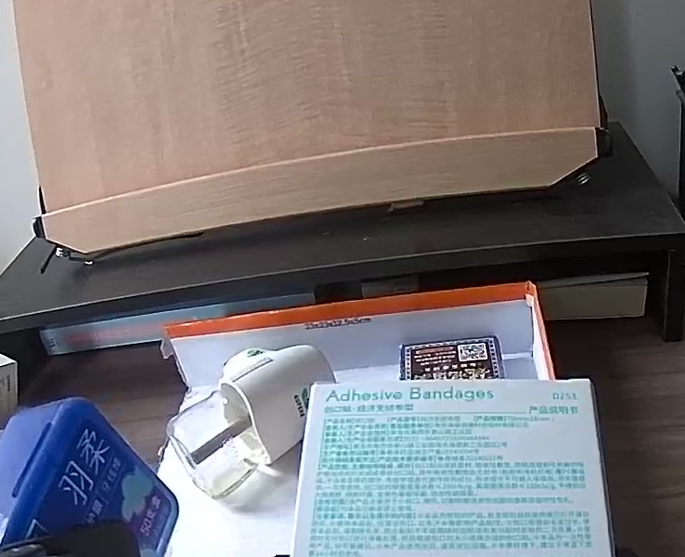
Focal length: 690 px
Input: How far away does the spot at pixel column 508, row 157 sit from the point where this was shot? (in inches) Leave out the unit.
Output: 16.0
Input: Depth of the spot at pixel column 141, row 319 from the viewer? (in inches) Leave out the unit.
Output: 19.5
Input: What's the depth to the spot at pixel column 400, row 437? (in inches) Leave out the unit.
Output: 5.5
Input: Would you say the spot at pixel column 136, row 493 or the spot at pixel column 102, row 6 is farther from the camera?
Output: spot at pixel column 102, row 6
